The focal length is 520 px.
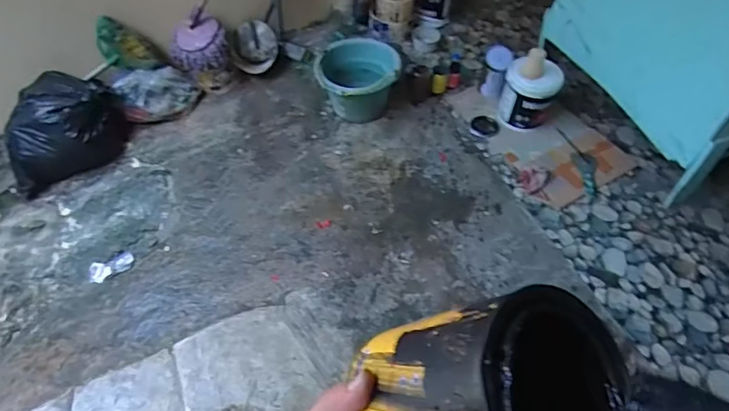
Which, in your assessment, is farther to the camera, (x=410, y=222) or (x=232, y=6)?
(x=232, y=6)

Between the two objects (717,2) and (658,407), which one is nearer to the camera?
(658,407)

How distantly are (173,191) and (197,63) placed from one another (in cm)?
46.0

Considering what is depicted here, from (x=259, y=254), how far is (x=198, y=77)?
78.5cm

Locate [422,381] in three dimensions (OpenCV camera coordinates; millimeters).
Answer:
(29, 88, 258)

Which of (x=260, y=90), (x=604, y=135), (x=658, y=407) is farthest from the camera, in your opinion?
(x=260, y=90)

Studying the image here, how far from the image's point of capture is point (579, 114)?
1855 millimetres

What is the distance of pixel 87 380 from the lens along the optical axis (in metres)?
1.412

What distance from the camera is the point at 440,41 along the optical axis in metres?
2.084

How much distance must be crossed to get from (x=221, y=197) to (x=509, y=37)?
4.500ft

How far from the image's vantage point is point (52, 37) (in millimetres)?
1875

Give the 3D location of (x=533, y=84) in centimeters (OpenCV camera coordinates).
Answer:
(55.5, -39.7, 169.2)

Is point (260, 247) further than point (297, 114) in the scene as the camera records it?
No

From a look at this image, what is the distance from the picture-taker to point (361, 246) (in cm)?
155.3

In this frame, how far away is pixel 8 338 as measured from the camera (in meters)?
1.553

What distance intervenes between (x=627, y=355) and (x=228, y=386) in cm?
102.9

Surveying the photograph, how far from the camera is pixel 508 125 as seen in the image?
181.1 cm

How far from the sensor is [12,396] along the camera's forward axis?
140.3cm

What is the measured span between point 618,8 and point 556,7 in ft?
0.814

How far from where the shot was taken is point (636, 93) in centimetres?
160.4

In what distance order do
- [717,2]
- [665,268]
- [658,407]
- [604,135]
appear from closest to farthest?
[658,407] → [717,2] → [665,268] → [604,135]

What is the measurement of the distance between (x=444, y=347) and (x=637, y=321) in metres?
1.345

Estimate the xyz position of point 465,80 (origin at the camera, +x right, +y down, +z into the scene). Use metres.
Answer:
(0.381, -0.473, 1.945)
